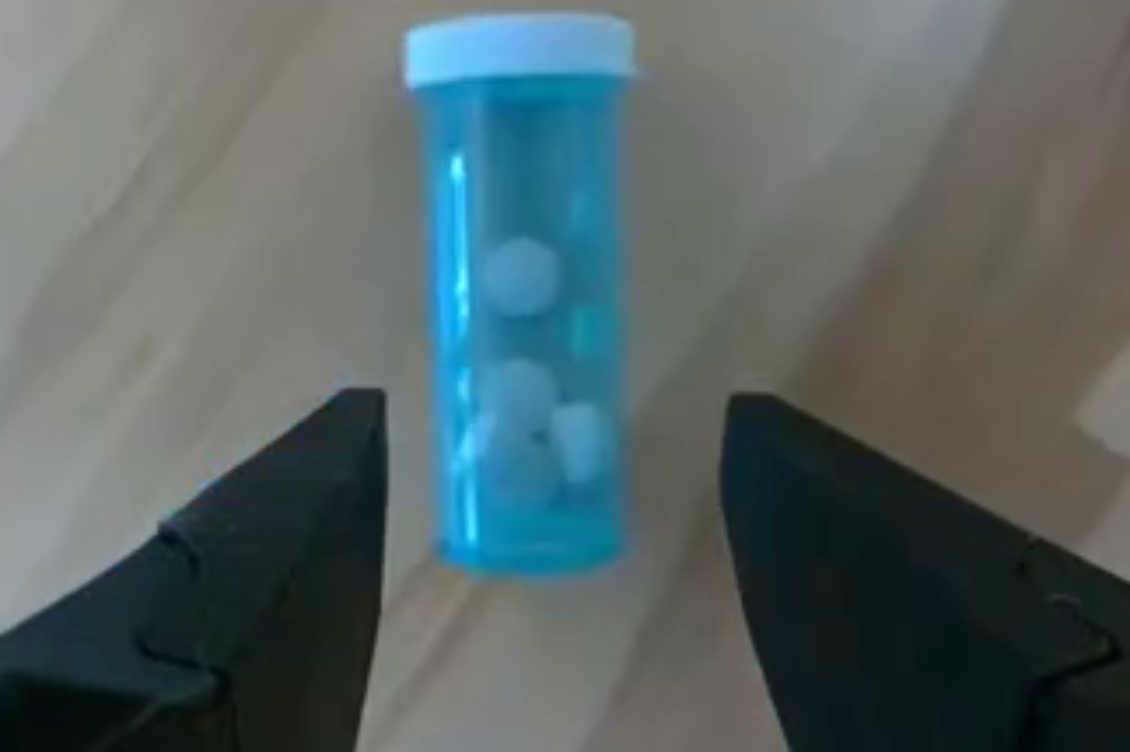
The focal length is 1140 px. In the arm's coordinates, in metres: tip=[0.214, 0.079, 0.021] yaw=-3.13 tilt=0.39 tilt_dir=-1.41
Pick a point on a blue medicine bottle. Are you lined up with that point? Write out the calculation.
Blue medicine bottle: at (526, 299)
Going straight down, the gripper lands at: (573, 425)
Offset right in the image ≈ -0.005 m
Offset up in the image ≈ 0.014 m
Image right, in the arm's axes = (cos(yaw), sin(yaw)) = (cos(-3.13), sin(-3.13)) = (-1.000, -0.012)
Image up, in the arm's axes = (-sin(yaw), cos(yaw)) = (0.012, -1.000)
Move = offset right × image right + offset up × image up = -0.005 × (-1.000, -0.012) + 0.014 × (0.012, -1.000) = (0.005, -0.014) m
Goal = tip + move = (0.214, 0.079) + (0.005, -0.014) = (0.219, 0.065) m
Length of the move = √(0.005² + (-0.014)²) = 0.015 m
Lined up (within 0.02 m)? 0.015 < 0.02, so yes
